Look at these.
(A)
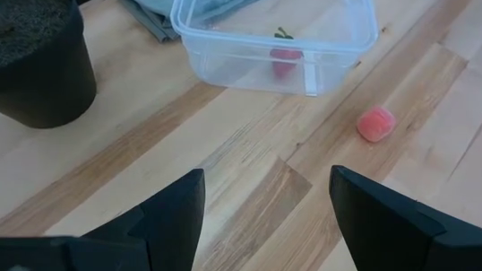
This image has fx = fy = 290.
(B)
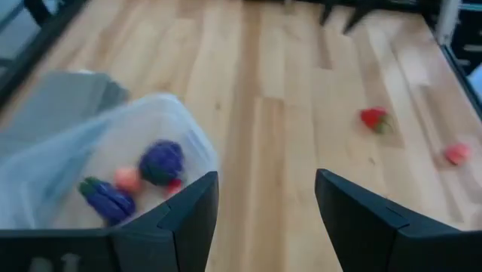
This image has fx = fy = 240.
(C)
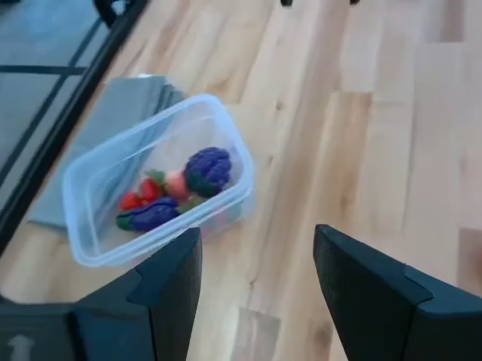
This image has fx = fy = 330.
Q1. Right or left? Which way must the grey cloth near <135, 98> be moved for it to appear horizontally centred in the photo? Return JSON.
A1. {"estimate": "right"}

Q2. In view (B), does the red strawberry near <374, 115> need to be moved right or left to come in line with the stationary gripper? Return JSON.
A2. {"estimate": "left"}

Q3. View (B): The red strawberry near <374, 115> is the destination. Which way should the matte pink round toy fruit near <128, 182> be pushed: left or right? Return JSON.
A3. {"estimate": "right"}

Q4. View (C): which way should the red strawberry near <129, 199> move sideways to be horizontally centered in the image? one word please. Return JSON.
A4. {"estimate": "right"}

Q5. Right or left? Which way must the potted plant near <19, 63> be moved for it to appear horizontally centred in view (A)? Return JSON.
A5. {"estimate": "right"}

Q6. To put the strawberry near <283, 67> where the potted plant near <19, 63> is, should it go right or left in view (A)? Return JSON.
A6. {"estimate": "left"}

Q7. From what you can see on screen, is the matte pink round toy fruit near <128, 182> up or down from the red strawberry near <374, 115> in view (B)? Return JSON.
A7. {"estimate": "down"}

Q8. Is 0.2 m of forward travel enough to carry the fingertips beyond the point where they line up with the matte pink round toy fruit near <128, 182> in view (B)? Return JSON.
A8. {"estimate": true}

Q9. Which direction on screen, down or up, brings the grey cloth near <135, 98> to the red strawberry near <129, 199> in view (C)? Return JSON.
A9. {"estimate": "down"}

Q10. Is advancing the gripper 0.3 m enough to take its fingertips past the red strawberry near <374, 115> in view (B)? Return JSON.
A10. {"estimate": true}

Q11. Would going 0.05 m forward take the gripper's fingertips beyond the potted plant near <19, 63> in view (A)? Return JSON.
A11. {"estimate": false}

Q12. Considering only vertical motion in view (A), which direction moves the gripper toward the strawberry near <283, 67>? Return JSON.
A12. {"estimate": "up"}

